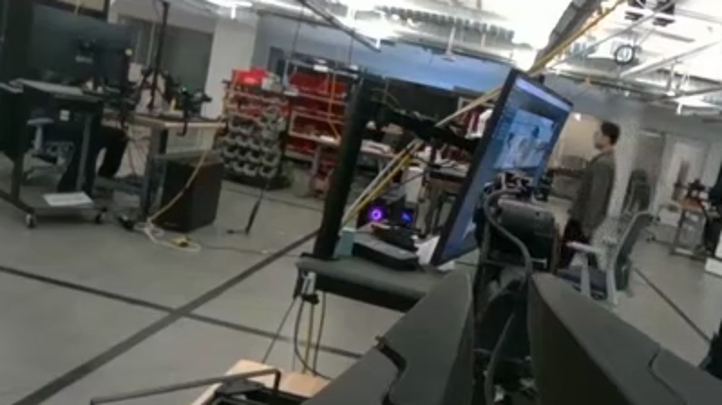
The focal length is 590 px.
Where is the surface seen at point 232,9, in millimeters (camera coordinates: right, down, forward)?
(-1169, -1790, 5641)

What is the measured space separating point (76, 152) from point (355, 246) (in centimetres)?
427.6

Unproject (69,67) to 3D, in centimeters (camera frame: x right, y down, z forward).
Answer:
(-224.8, -105.6, 492.7)

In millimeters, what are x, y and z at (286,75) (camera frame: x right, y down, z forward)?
(-689, -1223, 5772)

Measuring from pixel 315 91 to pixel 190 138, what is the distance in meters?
1.226

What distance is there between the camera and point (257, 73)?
18.665 feet

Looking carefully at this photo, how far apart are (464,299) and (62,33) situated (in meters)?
5.448

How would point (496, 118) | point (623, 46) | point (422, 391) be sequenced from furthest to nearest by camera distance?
1. point (623, 46)
2. point (496, 118)
3. point (422, 391)

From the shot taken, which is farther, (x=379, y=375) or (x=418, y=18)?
(x=418, y=18)

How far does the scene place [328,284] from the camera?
1344mm

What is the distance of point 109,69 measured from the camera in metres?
5.008

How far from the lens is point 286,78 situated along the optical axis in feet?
18.834

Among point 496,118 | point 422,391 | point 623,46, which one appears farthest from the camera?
point 623,46

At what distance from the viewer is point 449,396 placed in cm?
6.3

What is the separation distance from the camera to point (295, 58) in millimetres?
5719

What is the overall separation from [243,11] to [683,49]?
402.6 cm

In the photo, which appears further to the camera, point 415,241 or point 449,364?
point 415,241

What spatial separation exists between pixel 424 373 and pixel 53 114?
549.5 cm

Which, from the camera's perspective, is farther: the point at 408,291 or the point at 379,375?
the point at 408,291

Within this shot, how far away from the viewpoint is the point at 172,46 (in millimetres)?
5792

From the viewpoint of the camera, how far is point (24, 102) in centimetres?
485.4

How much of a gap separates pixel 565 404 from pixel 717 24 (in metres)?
5.702

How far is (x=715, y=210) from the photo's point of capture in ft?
16.035
